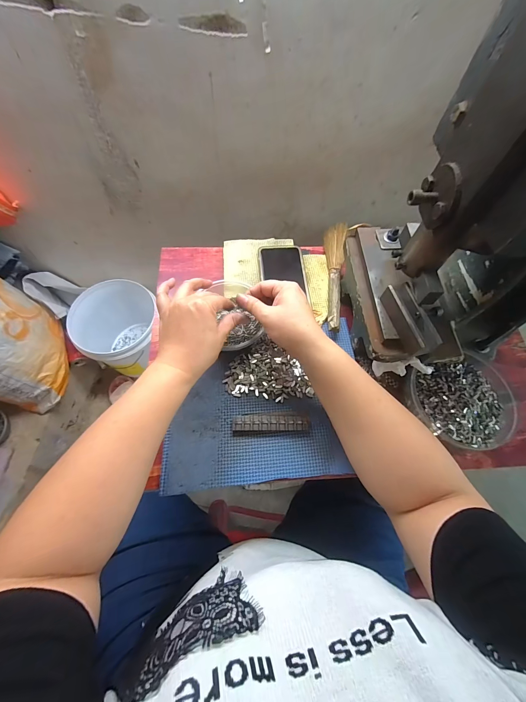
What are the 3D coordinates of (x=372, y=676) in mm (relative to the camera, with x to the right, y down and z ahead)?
(70, 207, 183)

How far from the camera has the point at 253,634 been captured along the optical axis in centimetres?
20.5

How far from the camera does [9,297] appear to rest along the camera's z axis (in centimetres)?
74.7

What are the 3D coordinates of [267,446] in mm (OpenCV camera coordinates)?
(6, 125, 379)

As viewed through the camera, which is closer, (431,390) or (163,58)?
(431,390)

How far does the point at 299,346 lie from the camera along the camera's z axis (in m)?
0.331

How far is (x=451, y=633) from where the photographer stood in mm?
194

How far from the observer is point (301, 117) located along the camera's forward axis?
48.1 centimetres

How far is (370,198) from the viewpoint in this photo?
1.966 ft

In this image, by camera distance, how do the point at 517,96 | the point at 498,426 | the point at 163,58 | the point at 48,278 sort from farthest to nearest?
the point at 48,278, the point at 163,58, the point at 498,426, the point at 517,96

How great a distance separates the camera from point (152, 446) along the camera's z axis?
0.293 metres

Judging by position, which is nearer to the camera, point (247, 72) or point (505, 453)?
point (505, 453)

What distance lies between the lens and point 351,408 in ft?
1.058

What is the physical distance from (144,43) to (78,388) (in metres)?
0.953

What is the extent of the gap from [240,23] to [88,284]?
0.862m

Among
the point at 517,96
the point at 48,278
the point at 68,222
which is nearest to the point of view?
the point at 517,96

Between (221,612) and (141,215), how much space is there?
2.522 ft

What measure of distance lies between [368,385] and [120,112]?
0.616 metres

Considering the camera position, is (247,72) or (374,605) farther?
(247,72)

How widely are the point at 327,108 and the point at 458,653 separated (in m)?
0.653

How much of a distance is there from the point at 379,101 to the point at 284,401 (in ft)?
1.637

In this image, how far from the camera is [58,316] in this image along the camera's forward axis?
2.810ft

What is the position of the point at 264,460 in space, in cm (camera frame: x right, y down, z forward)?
(0.2, 14.2, 37.3)
